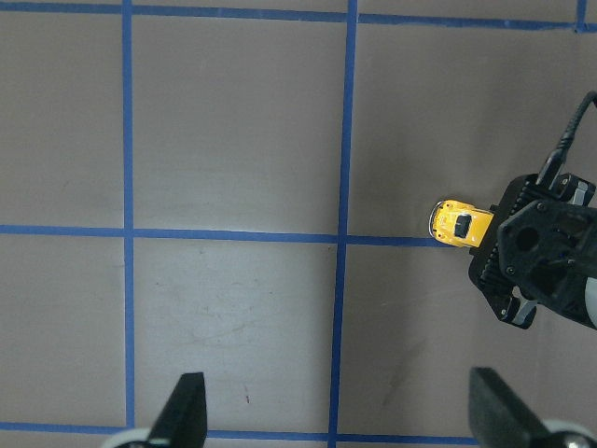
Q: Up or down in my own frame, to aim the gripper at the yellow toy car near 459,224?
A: up
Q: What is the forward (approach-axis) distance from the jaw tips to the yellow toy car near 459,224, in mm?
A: 292 millimeters
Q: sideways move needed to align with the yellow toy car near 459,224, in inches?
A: right: 5.9 inches
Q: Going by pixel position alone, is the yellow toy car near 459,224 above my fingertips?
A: yes
